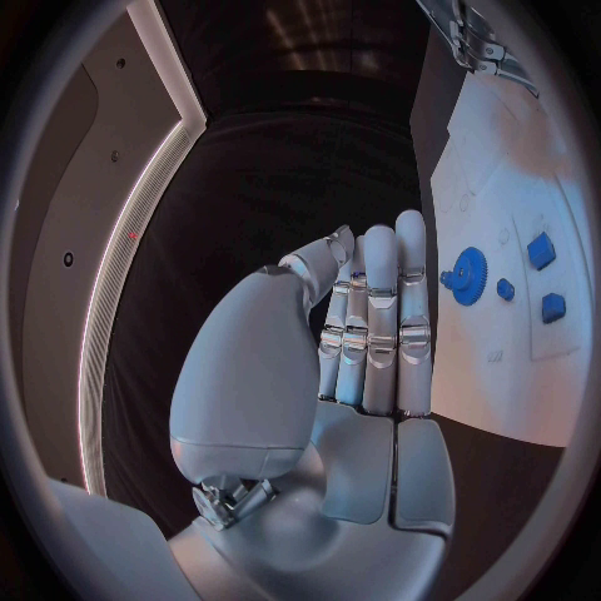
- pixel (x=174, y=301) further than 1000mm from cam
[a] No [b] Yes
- a
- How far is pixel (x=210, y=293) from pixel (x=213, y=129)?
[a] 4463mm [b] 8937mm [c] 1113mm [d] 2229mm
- c
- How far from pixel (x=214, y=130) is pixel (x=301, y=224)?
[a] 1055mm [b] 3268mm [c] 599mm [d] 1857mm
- a
